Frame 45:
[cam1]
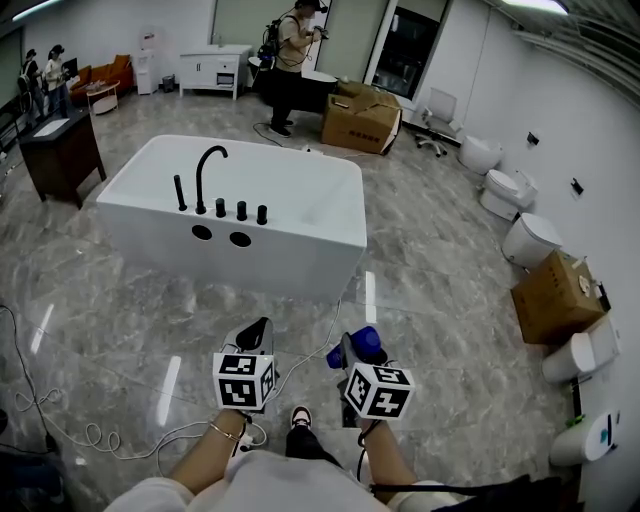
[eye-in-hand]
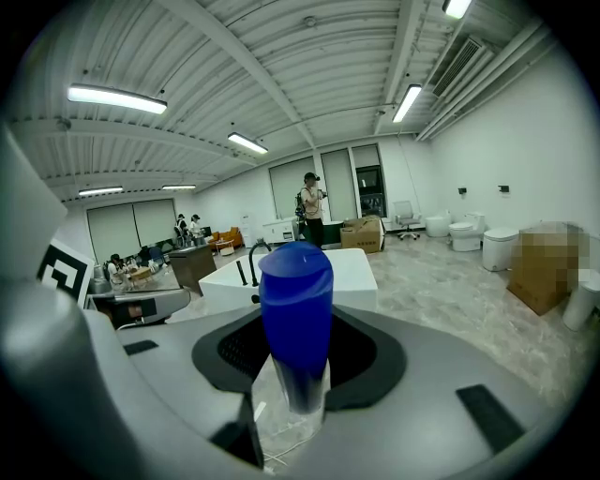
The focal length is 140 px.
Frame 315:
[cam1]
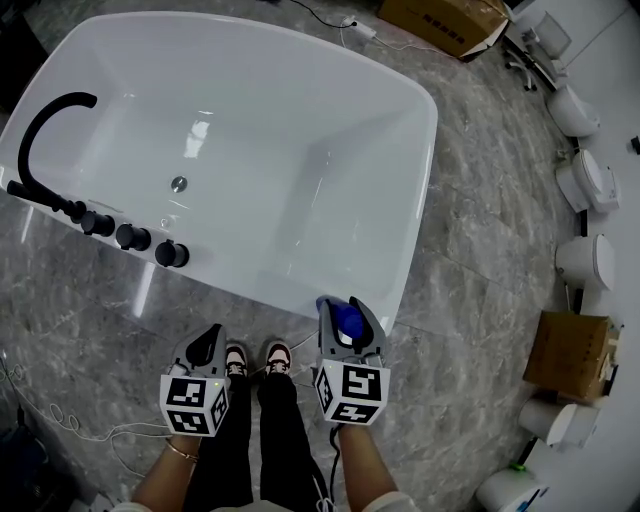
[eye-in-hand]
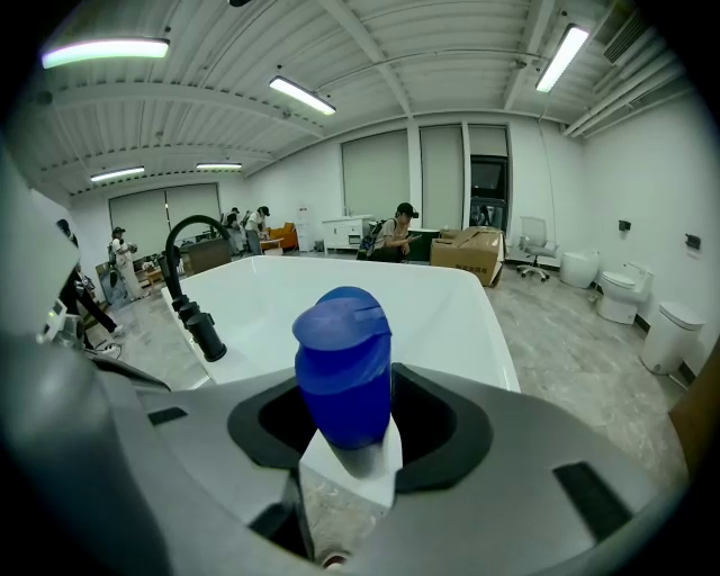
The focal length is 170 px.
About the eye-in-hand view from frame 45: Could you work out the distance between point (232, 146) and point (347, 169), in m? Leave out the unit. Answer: 3.20
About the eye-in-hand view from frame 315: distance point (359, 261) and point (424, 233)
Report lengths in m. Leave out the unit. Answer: 2.27
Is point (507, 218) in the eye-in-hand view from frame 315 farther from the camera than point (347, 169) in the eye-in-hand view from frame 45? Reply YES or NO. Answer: NO
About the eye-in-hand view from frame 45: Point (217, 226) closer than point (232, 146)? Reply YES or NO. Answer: NO
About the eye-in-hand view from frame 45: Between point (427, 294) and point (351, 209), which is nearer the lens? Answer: point (427, 294)
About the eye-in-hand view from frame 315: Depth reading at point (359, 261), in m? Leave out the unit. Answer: 0.82
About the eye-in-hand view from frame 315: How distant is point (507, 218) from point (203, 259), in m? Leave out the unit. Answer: 4.63
